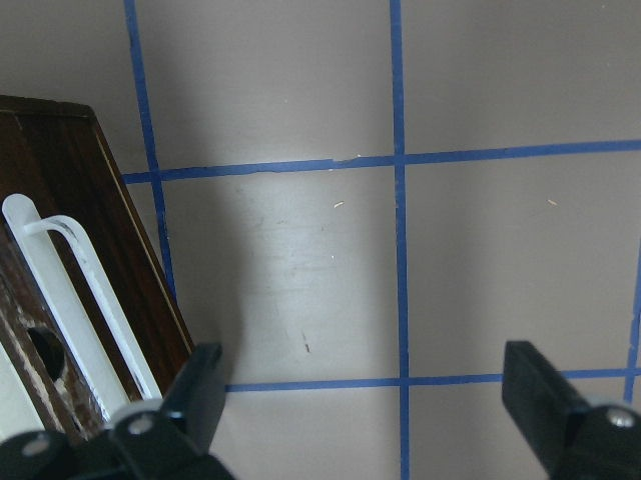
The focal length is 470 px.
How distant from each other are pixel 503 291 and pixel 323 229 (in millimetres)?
193

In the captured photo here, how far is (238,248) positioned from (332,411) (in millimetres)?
207

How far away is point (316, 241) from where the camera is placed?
46.7 cm

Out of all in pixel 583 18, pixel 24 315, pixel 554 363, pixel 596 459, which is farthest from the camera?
pixel 554 363

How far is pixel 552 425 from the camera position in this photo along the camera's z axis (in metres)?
0.112

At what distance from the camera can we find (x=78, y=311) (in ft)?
1.073

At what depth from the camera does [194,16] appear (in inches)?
16.58

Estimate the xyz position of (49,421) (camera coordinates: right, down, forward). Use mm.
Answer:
(-168, 111, 282)

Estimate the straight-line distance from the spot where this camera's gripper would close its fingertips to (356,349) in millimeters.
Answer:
344

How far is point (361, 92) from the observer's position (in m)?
0.432

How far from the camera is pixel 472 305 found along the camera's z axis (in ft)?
1.570

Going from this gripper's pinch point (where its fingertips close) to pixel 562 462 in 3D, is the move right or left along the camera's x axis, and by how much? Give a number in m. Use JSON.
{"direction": "right", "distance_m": 0.029}

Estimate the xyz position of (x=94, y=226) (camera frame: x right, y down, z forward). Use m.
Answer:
(-0.194, -0.010, 0.389)

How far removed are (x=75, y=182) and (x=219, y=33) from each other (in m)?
0.182

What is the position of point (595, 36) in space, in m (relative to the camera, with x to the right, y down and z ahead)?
(0.238, -0.180, 0.414)

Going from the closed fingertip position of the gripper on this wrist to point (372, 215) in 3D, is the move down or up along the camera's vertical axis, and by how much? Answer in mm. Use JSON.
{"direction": "up", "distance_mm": 61}

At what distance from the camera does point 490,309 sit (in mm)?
479

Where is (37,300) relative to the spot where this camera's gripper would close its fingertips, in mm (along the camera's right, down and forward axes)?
(-197, 1, 139)

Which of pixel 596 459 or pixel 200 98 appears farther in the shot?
pixel 200 98

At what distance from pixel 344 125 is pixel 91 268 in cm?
25.0

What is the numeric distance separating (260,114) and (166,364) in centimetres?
24.8

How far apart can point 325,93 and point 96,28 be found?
0.216 meters

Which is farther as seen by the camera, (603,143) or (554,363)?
(554,363)

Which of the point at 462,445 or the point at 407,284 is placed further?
the point at 462,445

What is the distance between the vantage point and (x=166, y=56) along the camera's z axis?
0.430 meters

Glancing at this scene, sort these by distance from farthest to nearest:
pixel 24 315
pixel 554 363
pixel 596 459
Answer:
1. pixel 554 363
2. pixel 24 315
3. pixel 596 459

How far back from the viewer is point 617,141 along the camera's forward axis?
1.428ft
